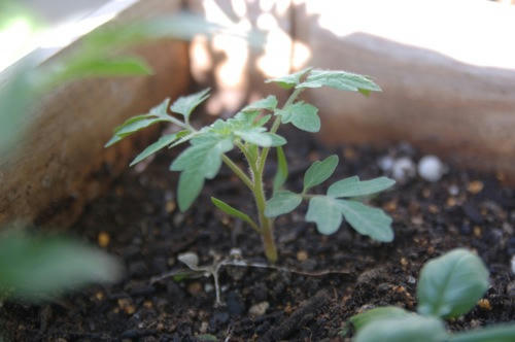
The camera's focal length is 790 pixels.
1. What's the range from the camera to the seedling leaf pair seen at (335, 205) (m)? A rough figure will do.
0.29
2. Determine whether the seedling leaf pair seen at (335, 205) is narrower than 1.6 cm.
no
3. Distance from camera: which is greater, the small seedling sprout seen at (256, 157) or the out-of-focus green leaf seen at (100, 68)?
small seedling sprout
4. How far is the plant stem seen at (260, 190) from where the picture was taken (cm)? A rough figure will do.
31
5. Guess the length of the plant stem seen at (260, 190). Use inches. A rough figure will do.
3
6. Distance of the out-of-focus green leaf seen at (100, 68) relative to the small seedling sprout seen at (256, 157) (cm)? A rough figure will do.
9
